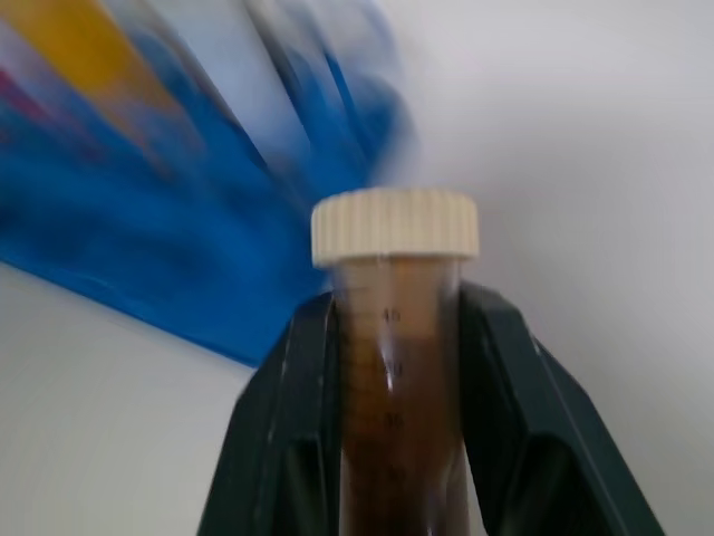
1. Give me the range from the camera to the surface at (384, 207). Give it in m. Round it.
Somewhere near 0.08 meters.
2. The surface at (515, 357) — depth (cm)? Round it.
Looks like 7 centimeters.
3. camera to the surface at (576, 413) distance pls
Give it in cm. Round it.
That's 6 centimeters.
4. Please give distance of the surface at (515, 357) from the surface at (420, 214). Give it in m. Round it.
About 0.03 meters.
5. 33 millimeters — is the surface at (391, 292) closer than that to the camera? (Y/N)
N.
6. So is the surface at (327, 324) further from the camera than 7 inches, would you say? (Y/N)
N.
